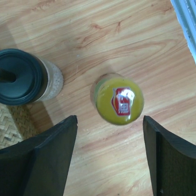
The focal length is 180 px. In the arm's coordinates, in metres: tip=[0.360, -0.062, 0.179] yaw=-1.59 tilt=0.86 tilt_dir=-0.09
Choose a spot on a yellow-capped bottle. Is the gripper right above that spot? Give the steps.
Yellow-capped bottle: at (118, 101)
Spot straight below the gripper: (109, 119)
Offset right in the picture ≈ 0.004 m
Offset up in the picture ≈ 0.017 m
Picture right, in the arm's axes = (cos(yaw), sin(yaw)) = (cos(-1.59), sin(-1.59)) = (-0.019, -1.000)
Picture up, in the arm's axes = (-sin(yaw), cos(yaw)) = (1.000, -0.019)
Move = offset right * picture right + offset up * picture up = 0.004 * (-0.019, -1.000) + 0.017 * (1.000, -0.019) = (0.017, -0.004) m
New position = tip + move = (0.360, -0.062) + (0.017, -0.004) = (0.377, -0.066) m
Length of the move = sqrt(0.017^2 + (-0.004)^2) = 0.017 m
Lined up (within 0.02 m)? 0.017 < 0.02, so yes
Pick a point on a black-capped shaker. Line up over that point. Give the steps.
Black-capped shaker: at (12, 76)
Spot straight below the gripper: (109, 119)
Offset right in the picture ≈ -0.097 m
Offset up in the picture ≈ 0.040 m
Picture right, in the arm's axes = (cos(yaw), sin(yaw)) = (cos(-1.59), sin(-1.59)) = (-0.019, -1.000)
Picture up, in the arm's axes = (-sin(yaw), cos(yaw)) = (1.000, -0.019)
Move = offset right * picture right + offset up * picture up = -0.097 * (-0.019, -1.000) + 0.040 * (1.000, -0.019) = (0.042, 0.096) m
New position = tip + move = (0.360, -0.062) + (0.042, 0.096) = (0.402, 0.034) m
Length of the move = sqrt(0.042^2 + 0.096^2) = 0.105 m
Lined up before moving (within 0.02 m)? 0.105 >= 0.02, so no
